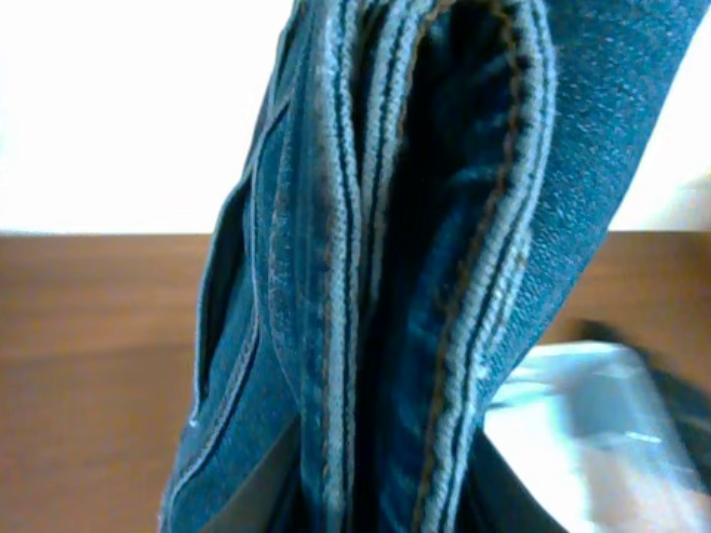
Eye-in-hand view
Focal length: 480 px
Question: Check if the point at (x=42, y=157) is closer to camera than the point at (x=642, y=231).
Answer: Yes

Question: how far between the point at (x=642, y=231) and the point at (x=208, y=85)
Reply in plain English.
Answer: The 3D distance between the point at (x=642, y=231) and the point at (x=208, y=85) comes to 844 millimetres.

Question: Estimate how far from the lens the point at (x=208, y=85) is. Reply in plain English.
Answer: Relative to the camera, the point at (x=208, y=85) sits at a depth of 449 millimetres.

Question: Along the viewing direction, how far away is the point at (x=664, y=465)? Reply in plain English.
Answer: By my estimate, the point at (x=664, y=465) is 466 millimetres from the camera.

